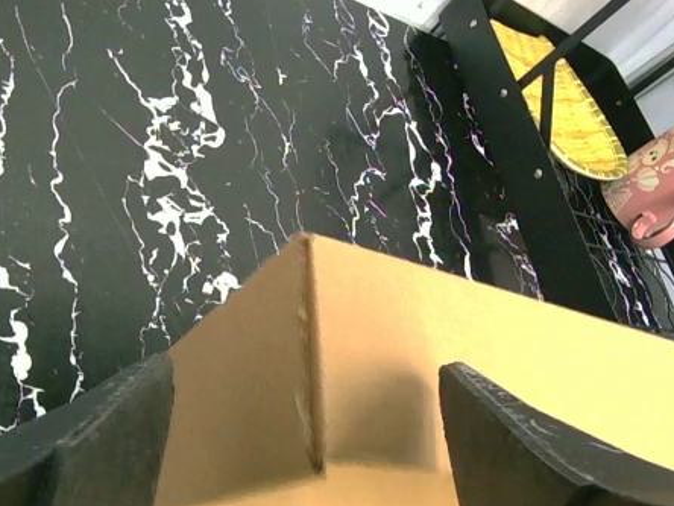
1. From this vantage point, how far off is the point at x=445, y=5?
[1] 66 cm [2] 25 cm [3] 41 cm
1
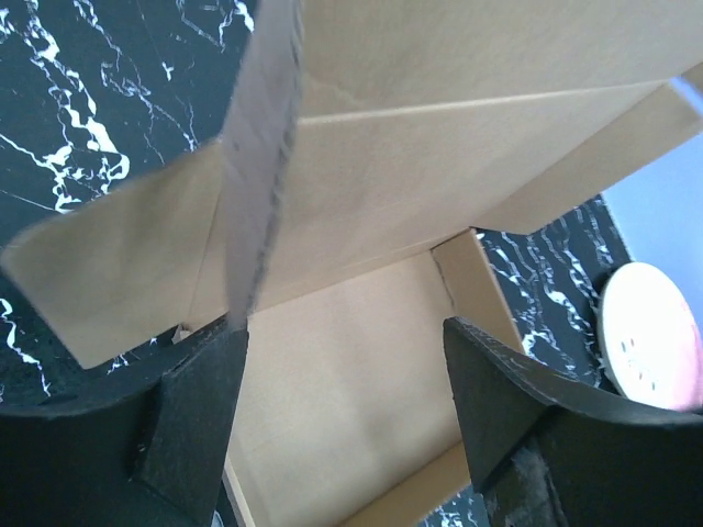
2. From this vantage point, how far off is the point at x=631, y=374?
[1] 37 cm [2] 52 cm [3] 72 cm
2
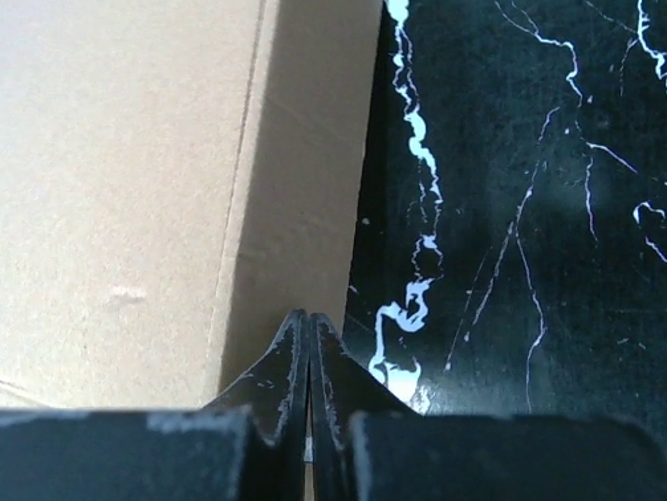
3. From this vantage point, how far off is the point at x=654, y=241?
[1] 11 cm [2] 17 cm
2
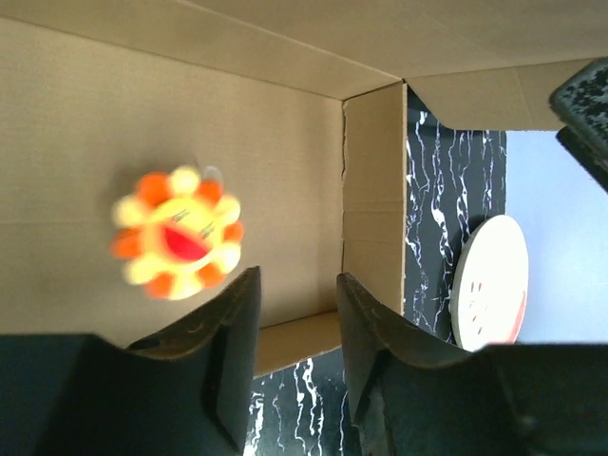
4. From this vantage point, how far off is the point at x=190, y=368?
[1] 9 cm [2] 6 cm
2
